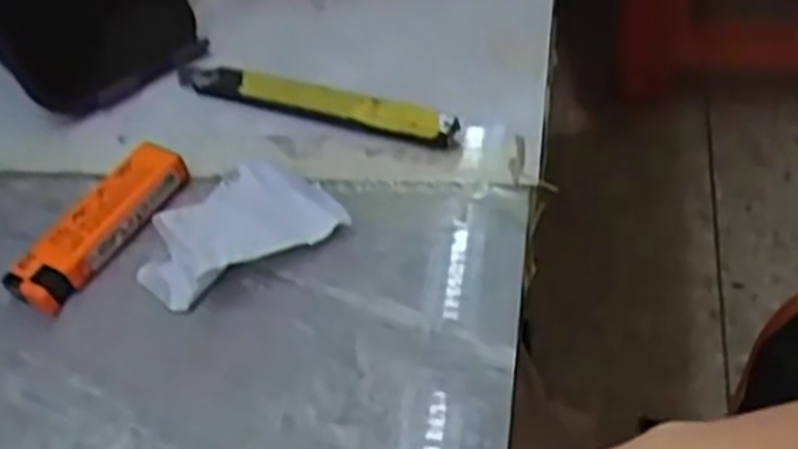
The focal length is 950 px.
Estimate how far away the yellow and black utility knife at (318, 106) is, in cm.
40.6
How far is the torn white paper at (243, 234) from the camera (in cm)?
36.6
